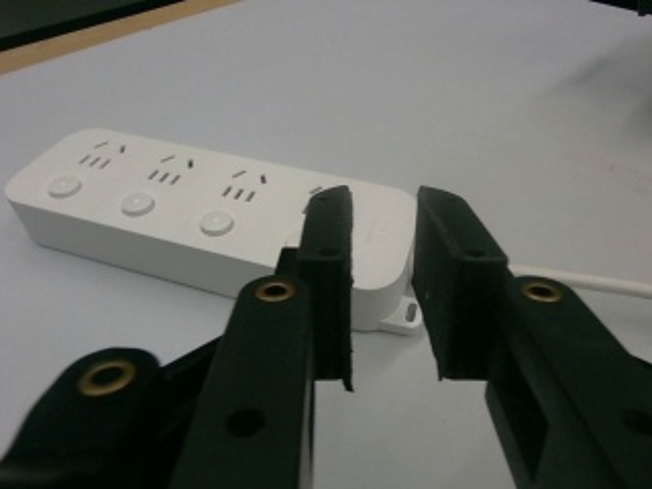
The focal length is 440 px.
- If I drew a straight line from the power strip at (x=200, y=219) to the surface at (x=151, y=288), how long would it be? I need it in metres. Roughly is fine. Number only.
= 0.04
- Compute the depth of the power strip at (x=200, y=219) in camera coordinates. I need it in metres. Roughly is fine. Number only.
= 0.21
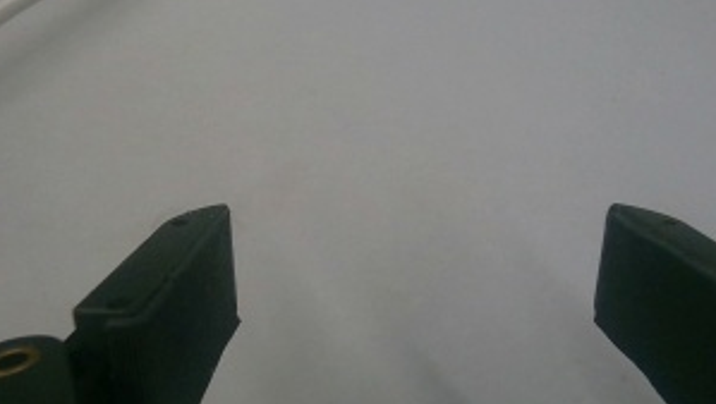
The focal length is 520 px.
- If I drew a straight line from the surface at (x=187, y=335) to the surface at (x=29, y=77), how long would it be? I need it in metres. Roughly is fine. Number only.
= 0.19
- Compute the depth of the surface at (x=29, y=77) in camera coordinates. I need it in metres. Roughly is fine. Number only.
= 0.21
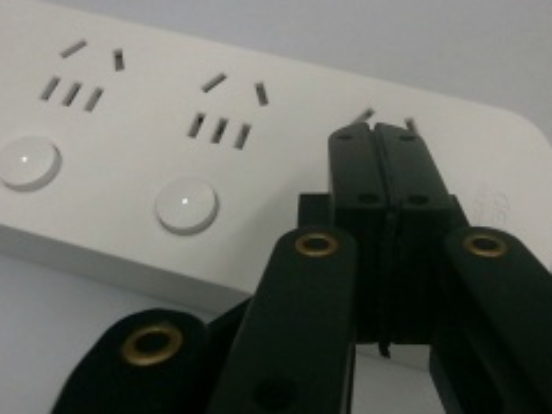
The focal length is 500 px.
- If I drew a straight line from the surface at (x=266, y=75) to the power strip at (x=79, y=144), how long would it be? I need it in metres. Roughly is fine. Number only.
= 0.05
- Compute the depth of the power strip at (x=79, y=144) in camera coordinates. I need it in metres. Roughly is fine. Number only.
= 0.13
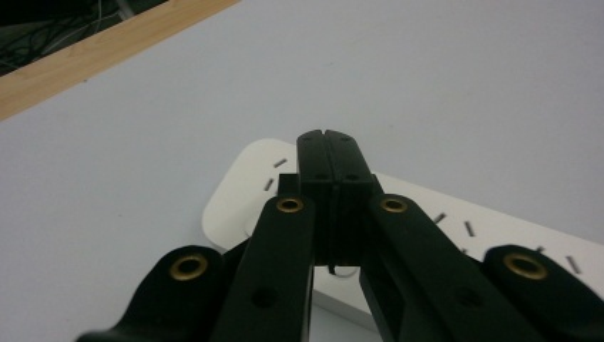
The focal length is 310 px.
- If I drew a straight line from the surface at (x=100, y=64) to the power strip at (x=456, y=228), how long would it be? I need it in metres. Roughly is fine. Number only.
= 0.33
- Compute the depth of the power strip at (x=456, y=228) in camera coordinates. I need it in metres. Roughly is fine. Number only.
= 0.14
